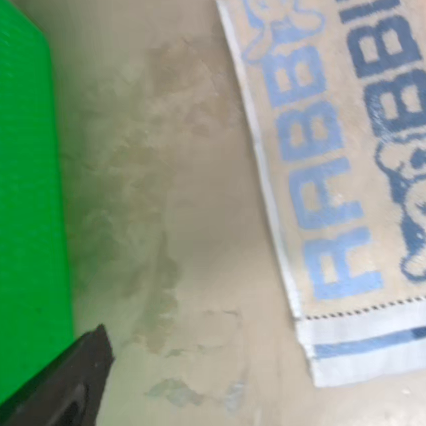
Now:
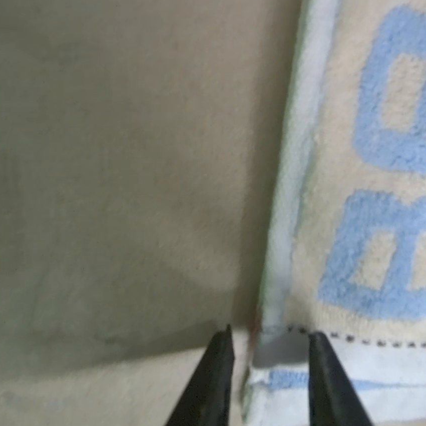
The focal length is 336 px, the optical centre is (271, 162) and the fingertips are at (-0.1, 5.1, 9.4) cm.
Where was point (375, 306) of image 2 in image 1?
[341, 290]
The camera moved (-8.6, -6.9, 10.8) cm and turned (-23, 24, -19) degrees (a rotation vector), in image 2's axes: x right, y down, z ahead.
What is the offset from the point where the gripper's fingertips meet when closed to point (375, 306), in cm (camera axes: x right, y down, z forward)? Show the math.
Same point in image 1: (341, 290)
Lens distortion: small
With the camera's turn undone = (341, 290) rotated by (23, -24, 19) degrees = (177, 143)
Shift in x = 177 - 375 = -198 px
Pixels from centre = 177 - 271 = -94 px
Depth = (focal length * move right - pixels from centre * move ahead) / shift = (336 * (-8.6) - (-94) * 10.8) / (-198) = (-2889.6 - (-1015.2)) / (-198) = -1874.4 / (-198) = 9.5 cm
Right of the camera ~ 2.9 cm
Down from the camera ~ 3.8 cm
Offset = (right, down, depth) - fingertips = (2.9, 3.8, 9.5) - (-0.1, 5.1, 9.4) = (3.0, -1.3, 0.1) cm
Is that point where the fingertips would close? maybe
